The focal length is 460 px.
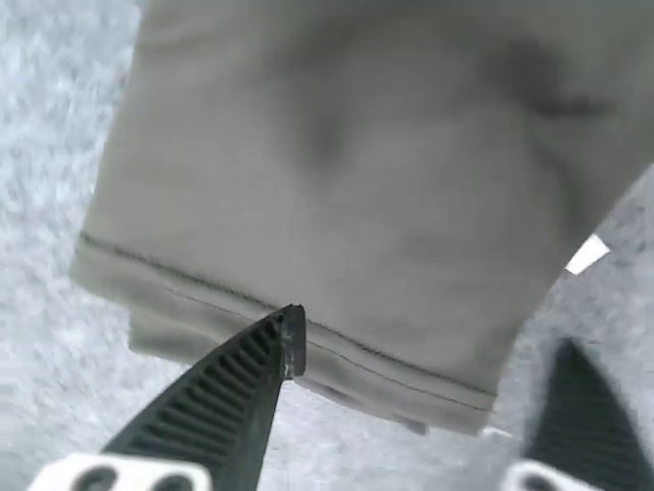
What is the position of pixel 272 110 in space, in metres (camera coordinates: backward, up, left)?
(-0.165, 0.048, 0.023)

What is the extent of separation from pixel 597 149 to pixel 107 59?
175 millimetres

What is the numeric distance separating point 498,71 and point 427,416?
0.15m

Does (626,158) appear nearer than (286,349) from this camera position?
No

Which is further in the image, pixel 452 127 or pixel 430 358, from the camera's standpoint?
pixel 430 358

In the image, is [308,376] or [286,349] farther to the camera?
[308,376]

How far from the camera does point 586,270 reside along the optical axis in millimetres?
184

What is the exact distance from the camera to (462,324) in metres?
0.20

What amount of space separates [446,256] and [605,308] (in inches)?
2.79

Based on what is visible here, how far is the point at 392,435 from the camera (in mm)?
222

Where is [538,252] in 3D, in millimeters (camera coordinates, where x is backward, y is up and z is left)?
(-181, -2, -79)

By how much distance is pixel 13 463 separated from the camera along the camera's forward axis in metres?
0.24

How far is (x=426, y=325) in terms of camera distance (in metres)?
0.20

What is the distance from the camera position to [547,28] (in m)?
0.15

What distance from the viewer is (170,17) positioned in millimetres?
157

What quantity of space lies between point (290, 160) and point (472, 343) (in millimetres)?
110

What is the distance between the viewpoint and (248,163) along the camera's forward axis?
0.17 meters
